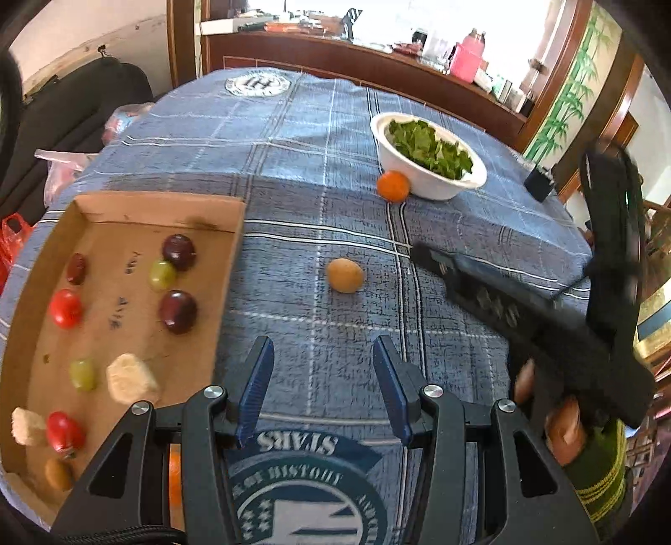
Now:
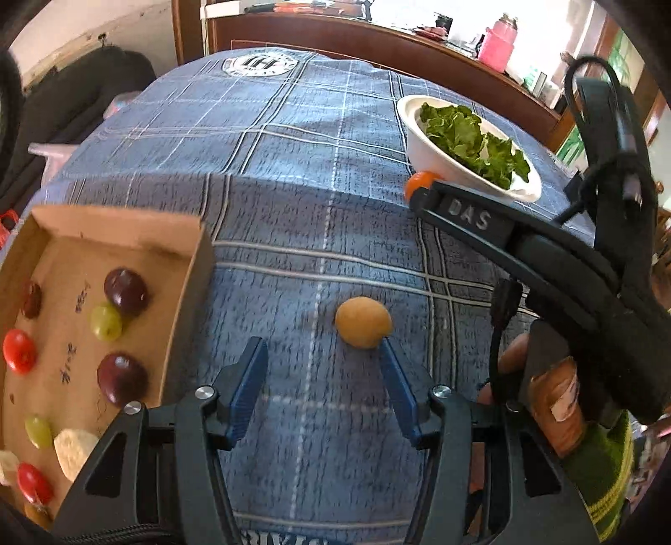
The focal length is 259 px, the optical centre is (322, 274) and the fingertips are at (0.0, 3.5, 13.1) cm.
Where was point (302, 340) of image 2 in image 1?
[310, 281]
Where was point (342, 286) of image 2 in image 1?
[334, 247]
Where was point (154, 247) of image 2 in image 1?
[197, 222]
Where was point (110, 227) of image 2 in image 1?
[160, 208]
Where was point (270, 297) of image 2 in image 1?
[286, 254]
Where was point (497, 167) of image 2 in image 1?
[444, 164]
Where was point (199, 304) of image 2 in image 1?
[238, 257]
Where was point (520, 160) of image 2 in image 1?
[465, 157]
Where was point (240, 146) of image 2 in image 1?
[253, 154]
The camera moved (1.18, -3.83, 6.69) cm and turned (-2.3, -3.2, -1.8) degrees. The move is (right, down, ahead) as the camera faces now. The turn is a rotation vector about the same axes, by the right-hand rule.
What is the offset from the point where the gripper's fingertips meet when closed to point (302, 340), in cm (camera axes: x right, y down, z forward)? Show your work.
In image 1: (310, 281)
Lens distortion: small
With the camera's turn undone = (310, 281) rotated by (2.3, 3.2, 1.8) degrees = (324, 270)
Parallax in y = 270 − 340 = -70 px
Pixels from centre = 270 − 274 = -4 px
Depth = (focal length × move down − pixels from centre × move ahead) / parallax = (259 × (-3.83) − (-4) × 6.69) / (-70) = (-991.97 − (-26.76)) / (-70) = -965.21 / (-70) = 13.8 cm
Right of the camera = (x − centre x) × depth / focal length = (302 − 322) × 13.8 / 259 = -1.1 cm
Down from the camera = (y − centre y) × depth / focal length = (340 − 274) × 13.8 / 259 = 3.5 cm
From the fingertips = (right, down, depth) − fingertips = (-1.1, 3.5, 13.8) − (0.0, 3.5, 13.1) = (-1.1, 0.0, 0.7) cm
Between the fingers? maybe
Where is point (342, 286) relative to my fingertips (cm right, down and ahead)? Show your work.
In image 1: (334, 247)
Lens distortion: small
With the camera's turn undone = (334, 247) rotated by (2.3, 3.2, 1.8) degrees = (350, 237)
Parallax in y = 237 − 286 = -49 px
Pixels from centre = 237 − 274 = -37 px
Depth = (focal length × move down − pixels from centre × move ahead) / parallax = (259 × (-3.83) − (-37) × 6.69) / (-49) = (-991.97 − (-247.53)) / (-49) = -744.44 / (-49) = 15.2 cm
Right of the camera = (x − centre x) × depth / focal length = (342 − 322) × 15.2 / 259 = 1.2 cm
Down from the camera = (y − centre y) × depth / focal length = (286 − 274) × 15.2 / 259 = 0.7 cm
From the fingertips = (right, down, depth) − fingertips = (1.2, 0.7, 15.2) − (0.0, 3.5, 13.1) = (1.2, -2.8, 2.1) cm
Between the fingers? no
